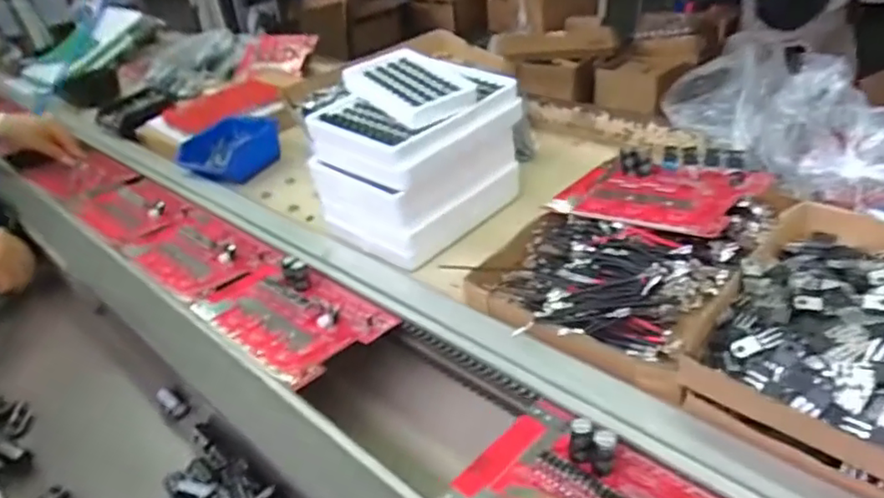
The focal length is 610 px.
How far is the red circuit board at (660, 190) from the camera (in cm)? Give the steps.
Endpoints: (547, 206), (773, 179)
True size ≈ 23.4 cm
Apparent size = √((773 - 547)² + (206 - 179)²) = 228 px
Distance from the camera = focal length · true size / apparent size = 610 · 23.4 / 228 = 62.6 cm
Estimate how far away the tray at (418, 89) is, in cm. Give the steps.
Endpoints: (342, 71), (476, 100)
True size ≈ 15.7 cm
Apparent size = √((476 - 342)² + (100 - 71)²) = 137 px
Distance from the camera = focal length · true size / apparent size = 610 · 15.7 / 137 = 69.9 cm
